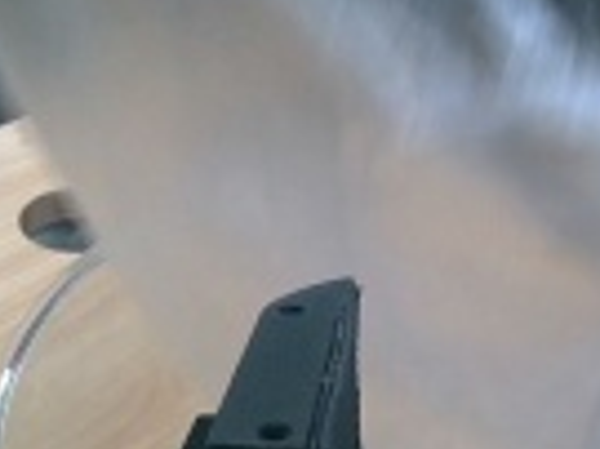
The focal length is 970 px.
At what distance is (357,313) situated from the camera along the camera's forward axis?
10.5 cm

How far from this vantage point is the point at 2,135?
1.653 ft

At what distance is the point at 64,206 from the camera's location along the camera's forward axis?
0.463m

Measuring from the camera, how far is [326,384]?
0.272 ft

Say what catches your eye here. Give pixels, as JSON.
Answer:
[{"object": "bag", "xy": [455, 220]}]

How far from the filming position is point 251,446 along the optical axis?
7.3 centimetres
